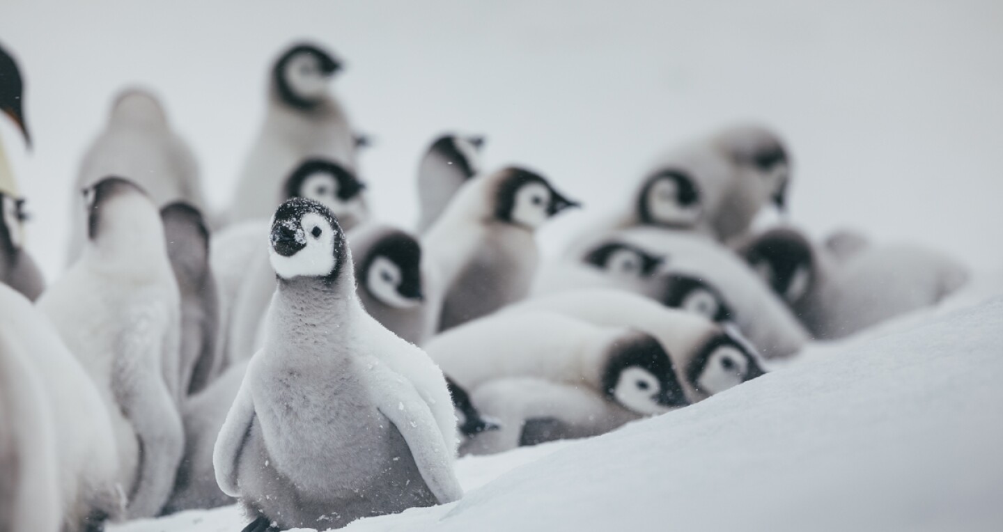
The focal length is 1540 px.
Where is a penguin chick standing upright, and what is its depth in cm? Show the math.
Position in the image: (129, 333)
Endpoints: (107, 177), (152, 514)
Size in pixels = √((152 - 107)² + (514 - 177)²) = 340 px
Real size ≈ 41.6 cm
Depth = focal length · real size / size in pixels = 1540 · 41.6 / 340 = 188.4 cm
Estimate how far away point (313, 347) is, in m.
1.520
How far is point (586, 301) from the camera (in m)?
2.316
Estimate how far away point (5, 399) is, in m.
1.478
